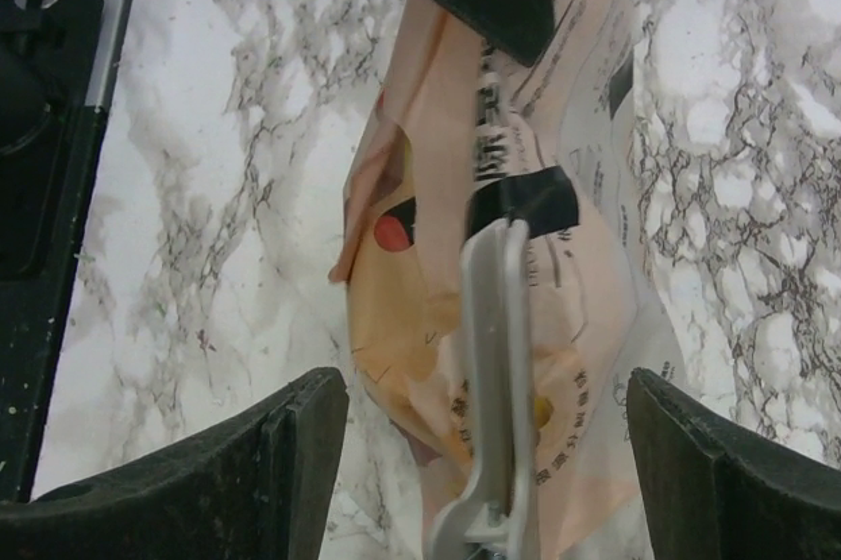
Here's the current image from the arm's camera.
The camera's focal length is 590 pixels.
<question>how much distance between gripper fingers and the bag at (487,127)
Report lengths in inches.</question>
<answer>2.5</answer>
<question>Can you tell how far the long grey-white clip is from the camera (inches)?</question>
<answer>5.4</answer>
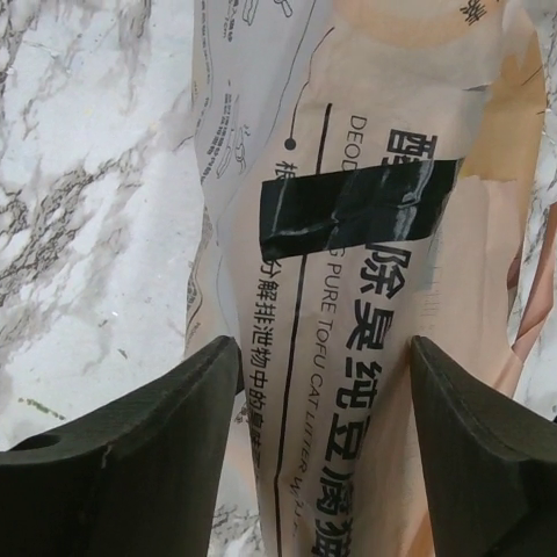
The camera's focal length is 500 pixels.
<question>how much distance between gripper fingers and the paper bag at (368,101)
Report lengths in inches.</question>
<answer>2.8</answer>
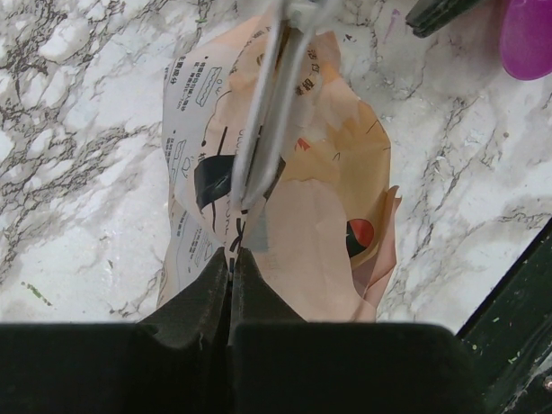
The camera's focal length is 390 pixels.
<question>how much distance between gripper fingers and the magenta scoop
Report lengths in inches.</question>
<answer>10.1</answer>
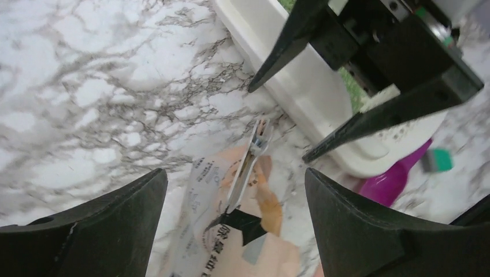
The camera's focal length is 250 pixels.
<question>how much distance between gripper fingers and the magenta scoop
Report lengths in inches.</question>
<answer>13.1</answer>
